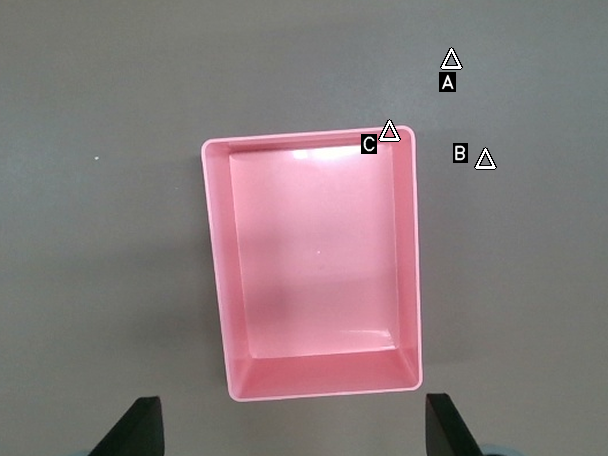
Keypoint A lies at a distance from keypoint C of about 15.8 centimetres.
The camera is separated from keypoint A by 57.3 centimetres.
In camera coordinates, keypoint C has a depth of 50.9 centimetres.
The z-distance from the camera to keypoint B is 59.0 centimetres.
